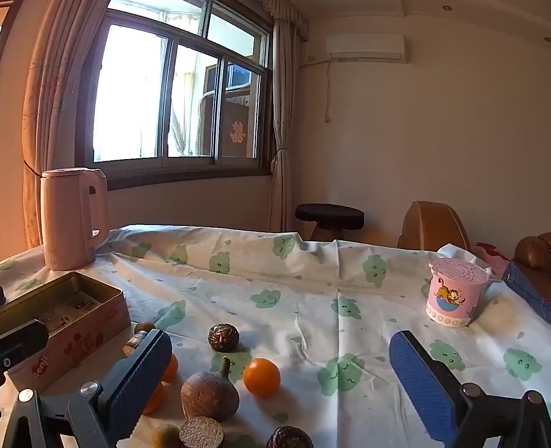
Need depth of the pink lidded cup near x=457, y=299 from the camera.
Answer: 0.304m or so.
From the camera's point of view, which is nearer: the brown pear-shaped fruit near x=211, y=395 or the cloth-covered table near x=320, y=286?
Answer: Looks like the brown pear-shaped fruit.
0.6m: is the point at x=492, y=339 farther than that from the camera? Return a boolean.
Answer: False
Compute the depth of the point at x=295, y=356 in camera coordinates.
Answer: Roughly 0.266m from the viewpoint.
So how far away from us is the point at x=426, y=167 in this picture?
Answer: About 2.102m.
The point at x=308, y=46 further away than the point at x=115, y=119? Return a boolean.
Answer: True
